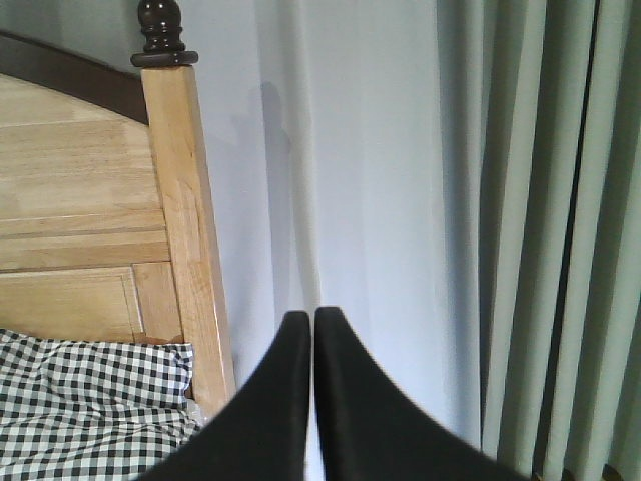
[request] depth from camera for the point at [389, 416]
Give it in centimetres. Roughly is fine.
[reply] Roughly 8 centimetres
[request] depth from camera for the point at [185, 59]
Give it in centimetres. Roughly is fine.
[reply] Roughly 69 centimetres
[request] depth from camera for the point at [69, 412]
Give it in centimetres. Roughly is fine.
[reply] Roughly 71 centimetres
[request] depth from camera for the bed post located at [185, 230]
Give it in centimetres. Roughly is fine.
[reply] Roughly 76 centimetres
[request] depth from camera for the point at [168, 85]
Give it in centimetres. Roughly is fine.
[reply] Roughly 68 centimetres
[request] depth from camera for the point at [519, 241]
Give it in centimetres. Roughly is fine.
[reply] Roughly 99 centimetres
